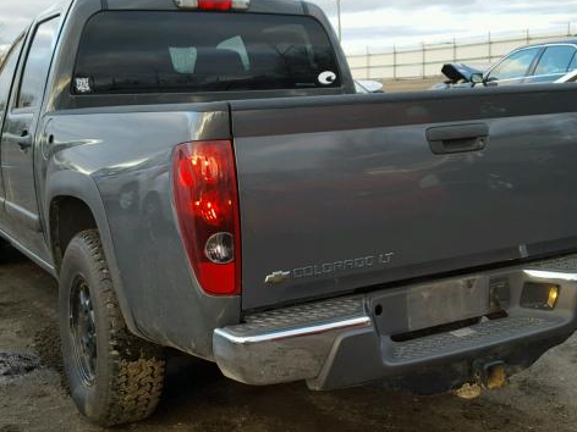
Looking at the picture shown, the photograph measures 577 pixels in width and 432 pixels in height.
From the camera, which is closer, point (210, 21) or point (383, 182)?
point (383, 182)

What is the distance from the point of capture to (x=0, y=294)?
17.6 feet

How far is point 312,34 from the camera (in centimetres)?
456

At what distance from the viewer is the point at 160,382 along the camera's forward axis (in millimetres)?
3079

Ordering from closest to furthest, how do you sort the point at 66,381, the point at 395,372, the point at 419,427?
the point at 395,372, the point at 419,427, the point at 66,381

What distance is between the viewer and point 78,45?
384cm

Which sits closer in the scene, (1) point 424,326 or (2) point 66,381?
(1) point 424,326

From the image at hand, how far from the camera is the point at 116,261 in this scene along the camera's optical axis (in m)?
2.75

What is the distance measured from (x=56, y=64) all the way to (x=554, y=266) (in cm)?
259

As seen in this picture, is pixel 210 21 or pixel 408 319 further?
pixel 210 21

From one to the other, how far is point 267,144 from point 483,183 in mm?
841

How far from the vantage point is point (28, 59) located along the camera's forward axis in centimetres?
444

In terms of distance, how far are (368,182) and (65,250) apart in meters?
1.71

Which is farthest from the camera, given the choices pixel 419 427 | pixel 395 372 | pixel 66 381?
pixel 66 381

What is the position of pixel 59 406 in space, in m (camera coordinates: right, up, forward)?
(-1.07, -0.89, 3.48)

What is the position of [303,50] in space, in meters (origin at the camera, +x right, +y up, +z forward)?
(0.09, 1.00, 4.50)

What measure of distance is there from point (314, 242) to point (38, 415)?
5.90 ft

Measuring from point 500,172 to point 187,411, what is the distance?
1.76 m

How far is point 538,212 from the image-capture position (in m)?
2.79

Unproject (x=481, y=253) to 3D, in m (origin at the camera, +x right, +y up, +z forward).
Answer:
(0.70, -0.14, 2.72)

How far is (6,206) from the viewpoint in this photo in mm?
4534

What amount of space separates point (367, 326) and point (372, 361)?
119 mm

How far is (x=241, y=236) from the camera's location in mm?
2280
